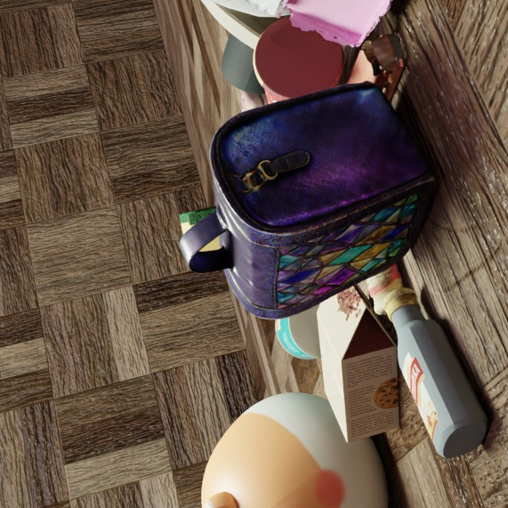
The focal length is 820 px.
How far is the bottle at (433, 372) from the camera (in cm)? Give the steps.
Endpoints: (399, 307), (469, 451)
Real size ≈ 15.2 cm
Size in pixels = √((469 - 399)² + (451 - 307)²) = 160 px
Distance = focal length × real size / size in pixels = 820 × 15.2 / 160 = 77.9 cm
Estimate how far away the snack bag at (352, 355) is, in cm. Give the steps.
Endpoints: (347, 289), (370, 437)
Real size ≈ 18.4 cm
Size in pixels = √((370 - 347)² + (437 - 289)²) = 150 px
Distance = focal length × real size / size in pixels = 820 × 18.4 / 150 = 100.6 cm
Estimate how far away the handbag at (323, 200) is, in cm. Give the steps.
Endpoints: (183, 258), (413, 141)
Real size ≈ 24.1 cm
Size in pixels = √((413 - 183)² + (258 - 141)²) = 258 px
Distance = focal length × real size / size in pixels = 820 × 24.1 / 258 = 76.6 cm
